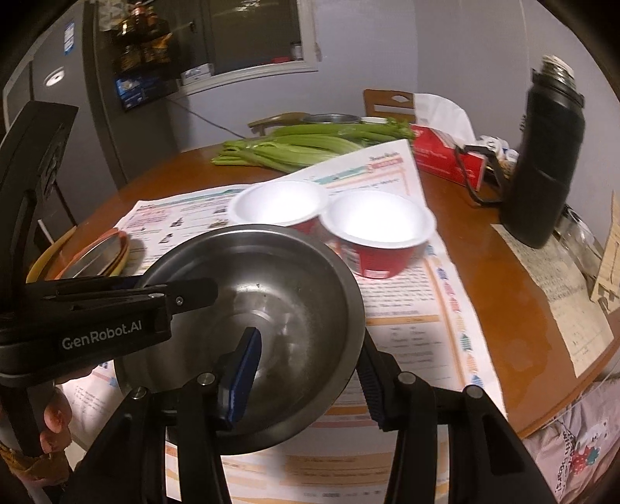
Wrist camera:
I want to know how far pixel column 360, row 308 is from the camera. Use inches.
Pixel column 360, row 308 sits 4.5 inches from the camera.
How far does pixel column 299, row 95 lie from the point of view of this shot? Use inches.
The range from the camera to pixel column 299, row 95 is 43.4 inches.
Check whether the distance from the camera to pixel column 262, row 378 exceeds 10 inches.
No
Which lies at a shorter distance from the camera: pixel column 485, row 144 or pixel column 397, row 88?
Of pixel column 485, row 144 and pixel column 397, row 88, nearest the camera position is pixel column 485, row 144.
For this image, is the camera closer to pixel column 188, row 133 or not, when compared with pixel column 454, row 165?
No
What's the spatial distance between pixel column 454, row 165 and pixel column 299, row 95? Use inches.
The real-world distance between pixel column 454, row 165 and pixel column 299, row 95 is approximately 45.7 inches.
